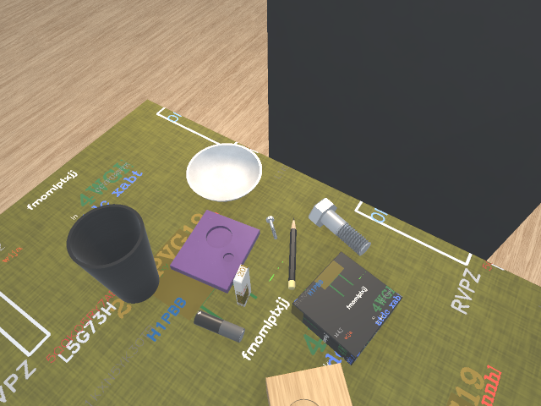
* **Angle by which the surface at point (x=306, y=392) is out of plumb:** 90°
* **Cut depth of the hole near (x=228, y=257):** 4 mm
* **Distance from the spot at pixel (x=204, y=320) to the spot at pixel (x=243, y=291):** 50 mm
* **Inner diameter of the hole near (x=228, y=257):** 12 mm
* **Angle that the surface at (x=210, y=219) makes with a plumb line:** 90°
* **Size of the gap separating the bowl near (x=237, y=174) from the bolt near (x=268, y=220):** 37 mm
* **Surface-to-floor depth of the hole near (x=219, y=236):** 5 mm
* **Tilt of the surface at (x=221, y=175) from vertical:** 90°
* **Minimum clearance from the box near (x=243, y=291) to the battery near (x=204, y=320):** 22 mm
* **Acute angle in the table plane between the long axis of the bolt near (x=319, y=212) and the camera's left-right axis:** 49°
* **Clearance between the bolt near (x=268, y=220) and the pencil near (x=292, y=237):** 14 mm
